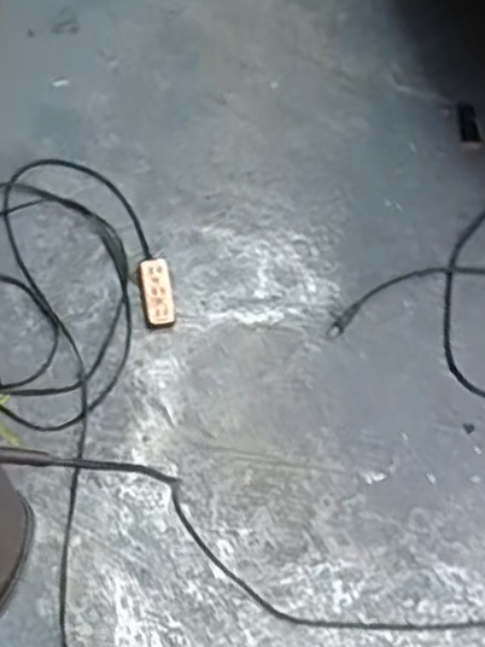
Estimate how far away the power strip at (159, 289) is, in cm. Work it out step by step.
Opposite edges: (151, 259), (162, 328)
True size ≈ 10.9 cm
Apparent size = √((162 - 151)² + (328 - 259)²) = 70 px
Focal length ≈ 830 px
Distance = focal length · true size / apparent size = 830 · 10.9 / 70 = 129.2 cm
